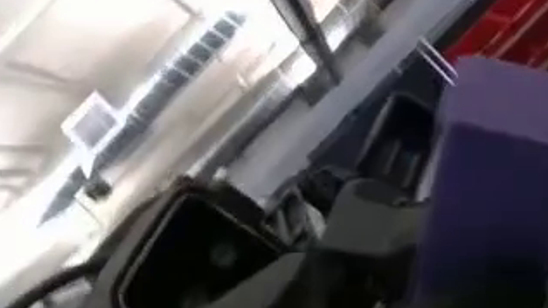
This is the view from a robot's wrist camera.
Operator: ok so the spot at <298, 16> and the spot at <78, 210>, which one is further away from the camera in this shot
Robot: The spot at <78, 210>.
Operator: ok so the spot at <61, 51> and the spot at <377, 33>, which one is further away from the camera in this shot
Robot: The spot at <377, 33>.
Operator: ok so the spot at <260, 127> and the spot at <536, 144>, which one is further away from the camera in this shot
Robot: The spot at <260, 127>.
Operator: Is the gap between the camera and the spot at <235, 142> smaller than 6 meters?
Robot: Yes.
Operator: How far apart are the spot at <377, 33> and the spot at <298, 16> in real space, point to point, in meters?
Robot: About 1.23 meters.
